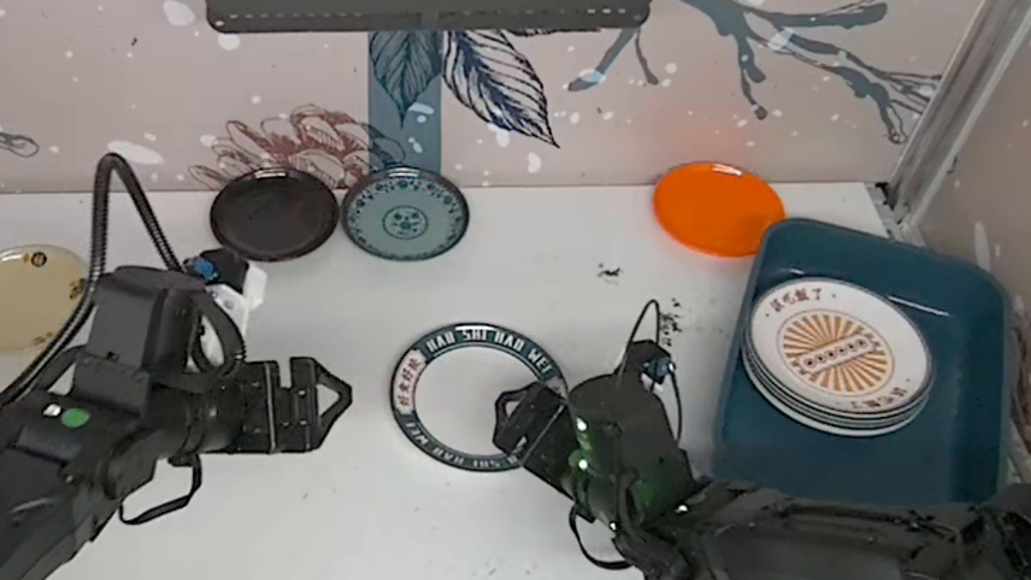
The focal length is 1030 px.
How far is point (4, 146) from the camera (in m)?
1.21
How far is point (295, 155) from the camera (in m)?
1.23
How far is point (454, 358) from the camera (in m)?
1.07
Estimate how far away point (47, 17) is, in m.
1.09
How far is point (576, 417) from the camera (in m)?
0.75
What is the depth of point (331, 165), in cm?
124.3
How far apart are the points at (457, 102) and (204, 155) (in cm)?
30.5
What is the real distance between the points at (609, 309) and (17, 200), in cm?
70.7
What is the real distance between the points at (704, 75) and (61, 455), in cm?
86.6
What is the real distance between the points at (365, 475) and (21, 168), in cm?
57.6
